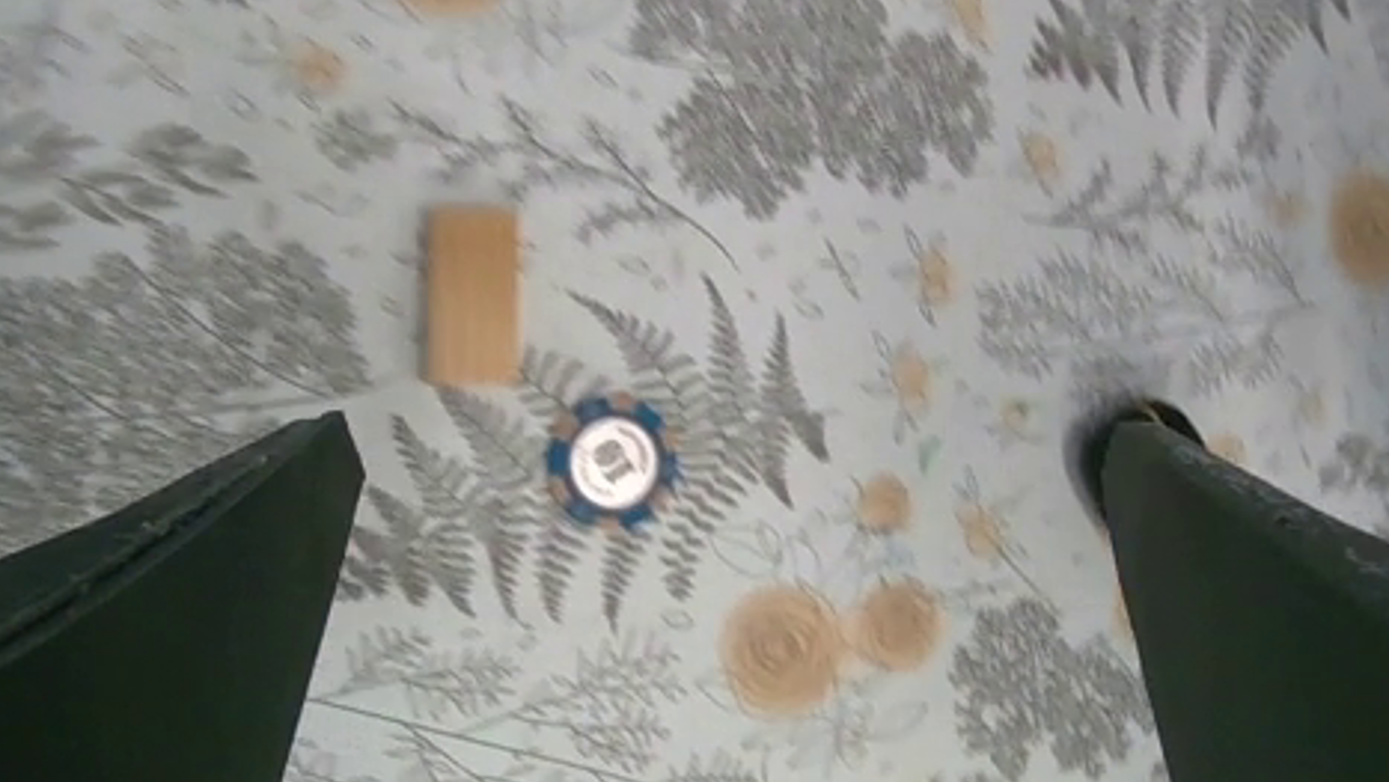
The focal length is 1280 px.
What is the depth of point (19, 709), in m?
0.081
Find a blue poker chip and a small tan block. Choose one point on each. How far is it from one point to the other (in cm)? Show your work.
Blue poker chip: pixel (611, 453), depth ≈ 38.5 cm
Small tan block: pixel (471, 245), depth ≈ 36.7 cm
Offset in the image plane ≈ 7.3 cm
Depth offset = 38.5 - 36.7 = 1.8 cm
Distance = sqrt(offset in the image plane^2 + depth offset^2) = sqrt(7.3^2 + 1.8^2) = 7.5 cm
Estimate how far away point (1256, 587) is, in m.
0.107
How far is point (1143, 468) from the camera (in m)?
0.140
